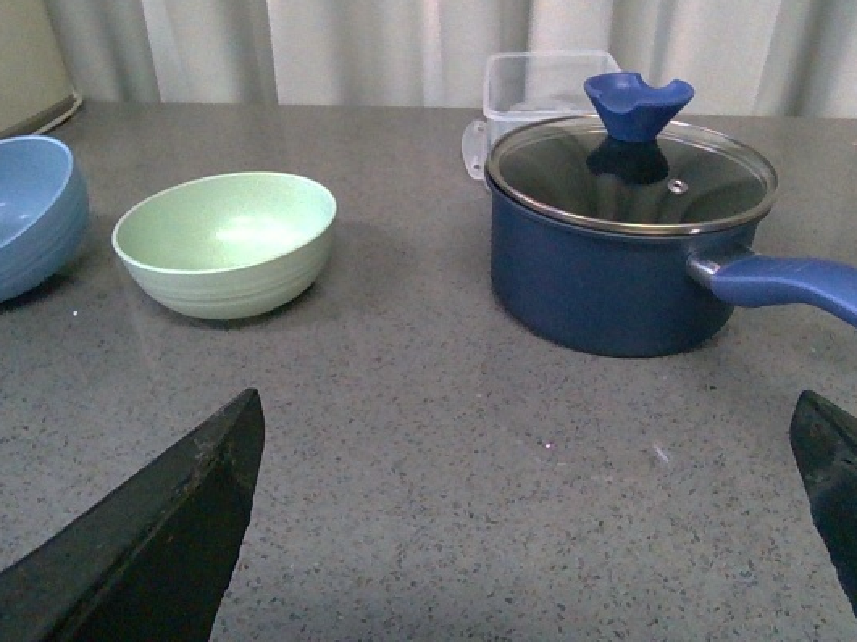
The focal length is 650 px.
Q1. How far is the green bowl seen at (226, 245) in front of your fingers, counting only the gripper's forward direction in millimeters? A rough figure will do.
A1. 323

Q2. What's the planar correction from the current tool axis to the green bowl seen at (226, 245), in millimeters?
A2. 176 to the left / 148 down

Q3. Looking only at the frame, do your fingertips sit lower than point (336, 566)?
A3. no

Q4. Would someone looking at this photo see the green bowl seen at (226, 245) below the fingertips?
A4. no

